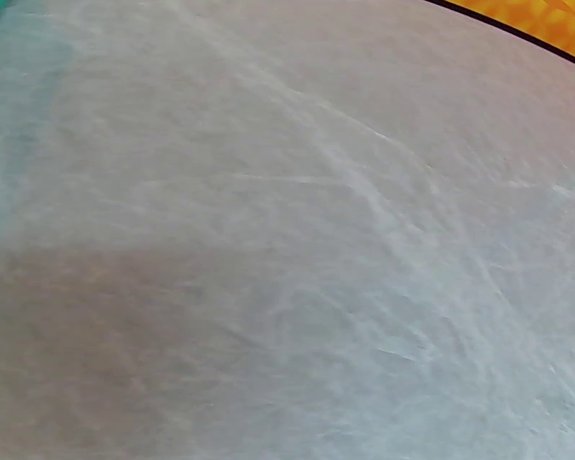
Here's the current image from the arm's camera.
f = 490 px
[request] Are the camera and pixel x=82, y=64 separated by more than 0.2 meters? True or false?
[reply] True
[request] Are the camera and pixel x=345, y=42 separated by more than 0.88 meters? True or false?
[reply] False
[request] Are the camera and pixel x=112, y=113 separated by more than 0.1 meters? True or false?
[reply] True
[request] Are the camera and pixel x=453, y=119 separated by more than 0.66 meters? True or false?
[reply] False
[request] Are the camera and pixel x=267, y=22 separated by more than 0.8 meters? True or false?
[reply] False
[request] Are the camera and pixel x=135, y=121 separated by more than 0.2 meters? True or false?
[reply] True
